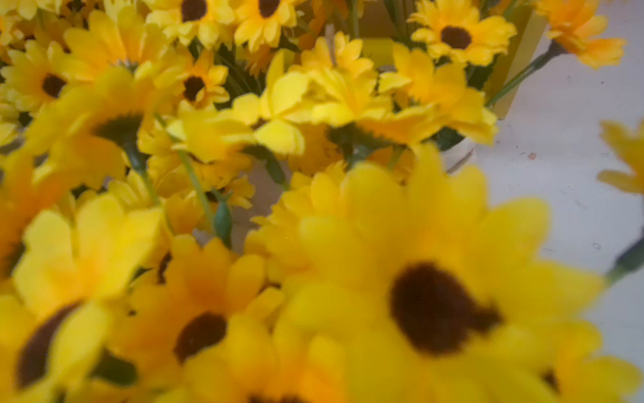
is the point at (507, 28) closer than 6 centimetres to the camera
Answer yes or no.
no
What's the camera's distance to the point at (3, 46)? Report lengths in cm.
~15.9 centimetres
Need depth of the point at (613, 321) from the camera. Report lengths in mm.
~180 millimetres
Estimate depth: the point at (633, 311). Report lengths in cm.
~18.2 centimetres
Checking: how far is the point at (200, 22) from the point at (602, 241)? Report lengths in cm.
~26.2 centimetres
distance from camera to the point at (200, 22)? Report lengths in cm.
~12.7 centimetres
